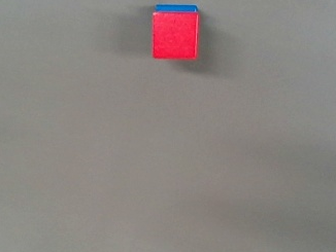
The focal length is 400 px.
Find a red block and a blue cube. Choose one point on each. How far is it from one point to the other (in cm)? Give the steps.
Red block: pixel (175, 34), depth ≈ 44.4 cm
Blue cube: pixel (175, 8), depth ≈ 47.3 cm
Gap in the image plane ≈ 4.0 cm
Depth gap = 47.3 - 44.4 = 2.9 cm
Total distance = sqrt(gap in the image plane^2 + depth gap^2) = sqrt(4.0^2 + 2.9^2) = 4.9 cm
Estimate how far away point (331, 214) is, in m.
0.60
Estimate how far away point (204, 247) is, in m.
0.63
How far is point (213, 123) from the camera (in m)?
0.56
